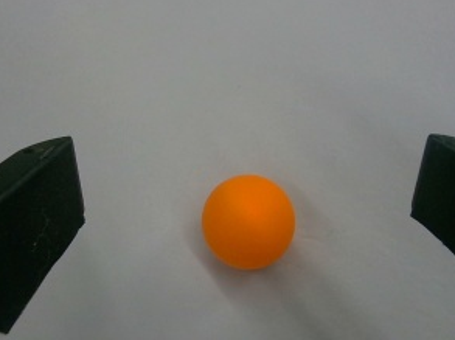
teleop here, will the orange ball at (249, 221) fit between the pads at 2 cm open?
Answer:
no
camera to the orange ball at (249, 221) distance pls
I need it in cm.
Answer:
The distance from the camera to the orange ball at (249, 221) is 13.2 cm.
